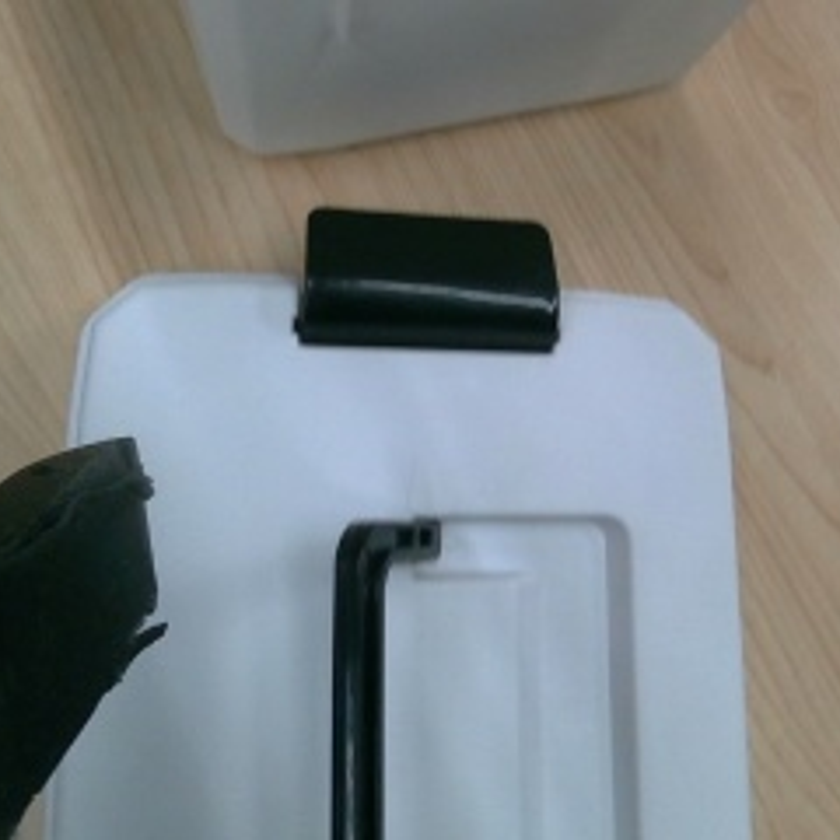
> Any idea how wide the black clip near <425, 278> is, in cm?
3.6 cm
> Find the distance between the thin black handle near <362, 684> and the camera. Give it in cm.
18.3 cm
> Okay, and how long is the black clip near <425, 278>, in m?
0.067 m
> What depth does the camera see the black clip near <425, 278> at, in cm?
19.8 cm
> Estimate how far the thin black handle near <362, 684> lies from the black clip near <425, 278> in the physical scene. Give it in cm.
10.3 cm
